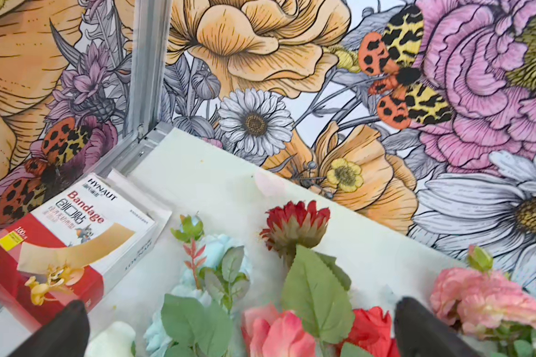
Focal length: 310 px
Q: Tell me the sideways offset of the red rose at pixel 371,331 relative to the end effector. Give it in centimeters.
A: right 12.7
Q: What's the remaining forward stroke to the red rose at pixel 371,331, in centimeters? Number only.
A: 13.8
